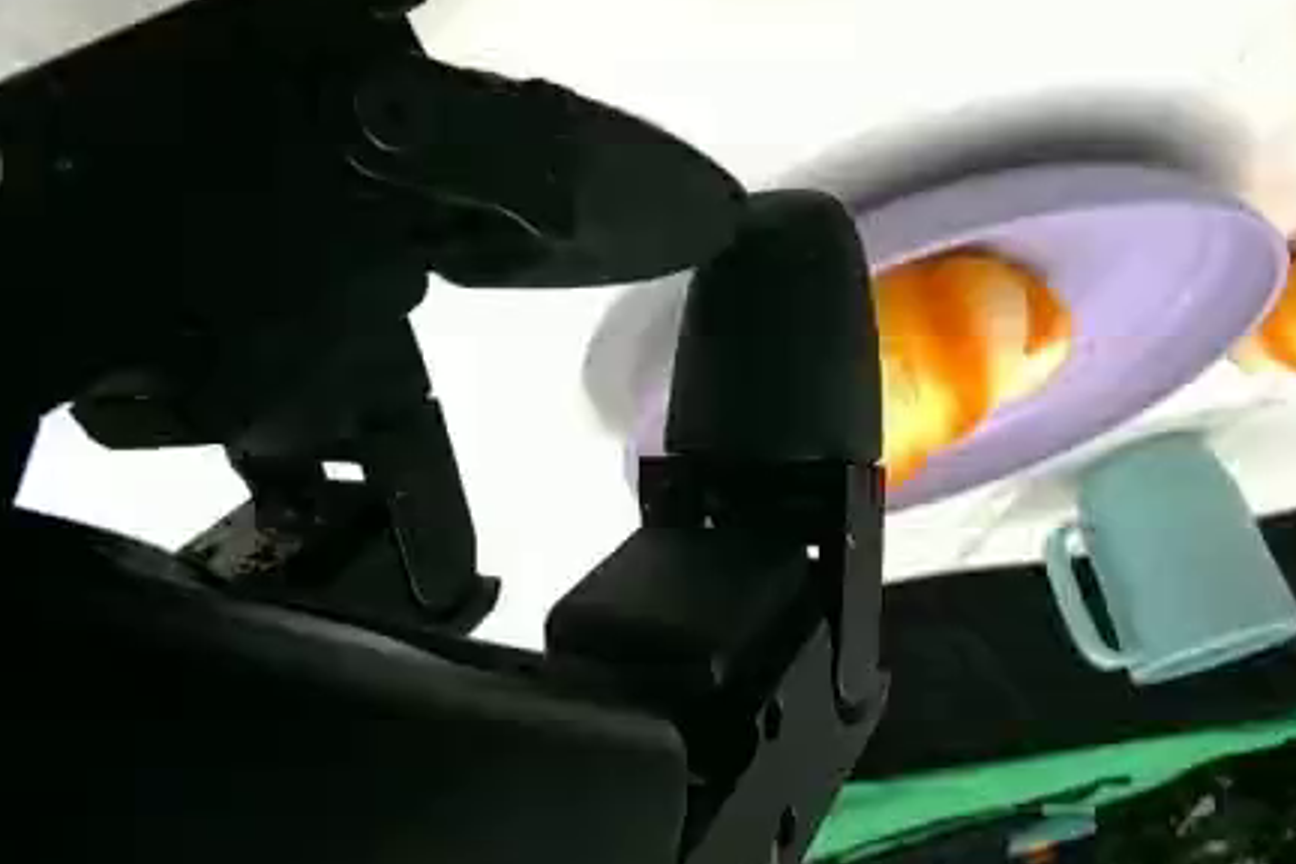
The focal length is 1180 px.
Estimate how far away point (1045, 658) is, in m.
0.978
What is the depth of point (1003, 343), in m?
0.299
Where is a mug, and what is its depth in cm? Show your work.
Position in the image: (1201, 598)
Edges: (1064, 614), (1254, 519)
Size in the image = √((1254 − 1064)² + (614 − 519)²) = 212 px
Real size ≈ 9.4 cm
Depth = focal length × real size / size in the image = 1180 × 9.4 / 212 = 52.3 cm
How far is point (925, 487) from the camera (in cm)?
42.4
